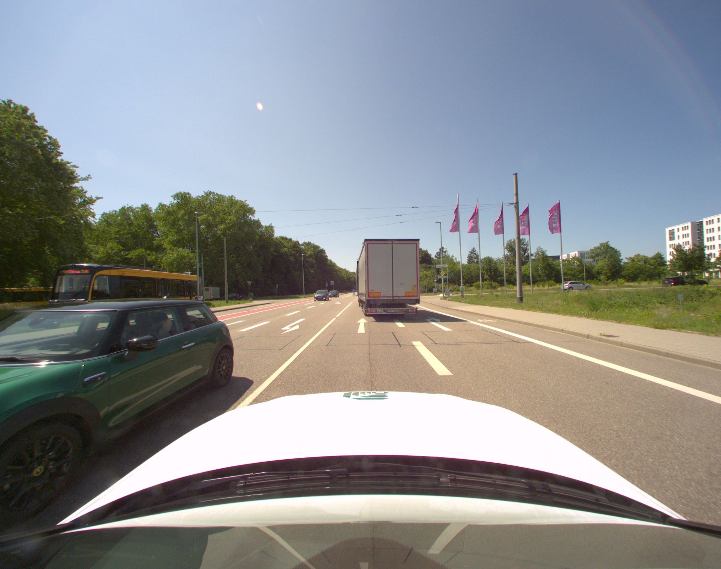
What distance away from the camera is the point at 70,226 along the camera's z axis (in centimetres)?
3206

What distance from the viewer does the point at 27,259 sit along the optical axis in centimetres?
2471

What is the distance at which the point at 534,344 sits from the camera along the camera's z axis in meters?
6.98

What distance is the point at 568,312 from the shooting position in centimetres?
1223

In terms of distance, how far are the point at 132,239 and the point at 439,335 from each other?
80.9 m

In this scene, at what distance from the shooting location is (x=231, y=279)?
57.2 m

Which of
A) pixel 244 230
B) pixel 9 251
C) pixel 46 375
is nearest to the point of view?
pixel 46 375

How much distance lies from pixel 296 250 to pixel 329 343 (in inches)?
2862

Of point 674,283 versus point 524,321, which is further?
point 674,283

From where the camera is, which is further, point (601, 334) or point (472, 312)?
point (472, 312)

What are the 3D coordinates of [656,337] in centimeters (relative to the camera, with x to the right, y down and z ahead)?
(737, 130, 690)

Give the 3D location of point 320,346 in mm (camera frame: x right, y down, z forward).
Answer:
(-1073, 1603, 7336)

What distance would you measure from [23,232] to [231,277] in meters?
36.2

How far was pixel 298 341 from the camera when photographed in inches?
323

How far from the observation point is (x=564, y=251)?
35.9 meters

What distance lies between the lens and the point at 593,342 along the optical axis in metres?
7.01

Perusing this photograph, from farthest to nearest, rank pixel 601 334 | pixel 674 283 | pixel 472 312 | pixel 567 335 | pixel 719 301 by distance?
1. pixel 674 283
2. pixel 719 301
3. pixel 472 312
4. pixel 567 335
5. pixel 601 334

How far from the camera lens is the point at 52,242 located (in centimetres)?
2606

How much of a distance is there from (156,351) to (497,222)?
3967 centimetres

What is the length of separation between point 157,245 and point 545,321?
79.5 m

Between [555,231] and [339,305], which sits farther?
[555,231]

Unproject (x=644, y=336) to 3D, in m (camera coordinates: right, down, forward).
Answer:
(7.26, 1.31, 7.07)

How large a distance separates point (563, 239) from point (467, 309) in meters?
27.7
